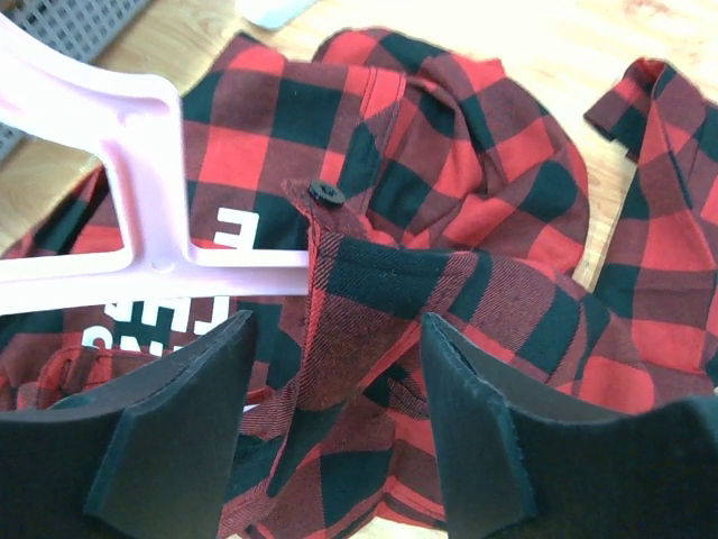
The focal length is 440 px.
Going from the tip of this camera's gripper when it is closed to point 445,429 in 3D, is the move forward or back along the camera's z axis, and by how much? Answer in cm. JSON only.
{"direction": "back", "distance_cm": 4.5}

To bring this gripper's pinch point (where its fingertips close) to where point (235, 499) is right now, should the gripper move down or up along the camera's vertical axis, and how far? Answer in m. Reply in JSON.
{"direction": "down", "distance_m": 0.071}

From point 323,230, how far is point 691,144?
31.3cm

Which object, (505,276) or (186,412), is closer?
(186,412)

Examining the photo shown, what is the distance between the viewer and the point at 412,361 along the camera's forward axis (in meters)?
0.200

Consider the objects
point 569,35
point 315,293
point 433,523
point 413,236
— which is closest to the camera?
point 315,293

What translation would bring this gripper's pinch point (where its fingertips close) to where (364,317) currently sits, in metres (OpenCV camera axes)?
(0.009, -0.002, 0.003)

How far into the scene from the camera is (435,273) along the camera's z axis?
166mm

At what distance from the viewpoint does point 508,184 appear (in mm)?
285

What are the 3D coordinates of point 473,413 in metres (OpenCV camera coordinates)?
(0.022, 0.027, 0.081)

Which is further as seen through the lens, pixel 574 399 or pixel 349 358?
pixel 349 358

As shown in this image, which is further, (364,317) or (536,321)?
(536,321)

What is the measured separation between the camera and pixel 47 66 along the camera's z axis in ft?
0.260

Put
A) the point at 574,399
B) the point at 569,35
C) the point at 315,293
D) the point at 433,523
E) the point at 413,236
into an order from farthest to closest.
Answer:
the point at 569,35, the point at 413,236, the point at 433,523, the point at 315,293, the point at 574,399

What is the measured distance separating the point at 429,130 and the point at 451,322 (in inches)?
6.73

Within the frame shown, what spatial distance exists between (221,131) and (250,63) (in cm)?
4.5

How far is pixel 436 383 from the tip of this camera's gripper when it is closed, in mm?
46

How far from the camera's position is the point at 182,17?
1.286 feet

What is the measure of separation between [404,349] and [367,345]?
0.036 m

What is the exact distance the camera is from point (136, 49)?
0.384m

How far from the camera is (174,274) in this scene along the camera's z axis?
126mm

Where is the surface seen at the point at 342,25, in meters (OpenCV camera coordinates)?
(-0.011, -0.212, 0.381)

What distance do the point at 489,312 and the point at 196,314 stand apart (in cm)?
17.2

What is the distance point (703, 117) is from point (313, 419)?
1.117 feet

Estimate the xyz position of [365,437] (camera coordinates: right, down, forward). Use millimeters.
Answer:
(5, 89, 226)

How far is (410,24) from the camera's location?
37.8 cm

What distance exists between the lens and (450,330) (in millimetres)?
125
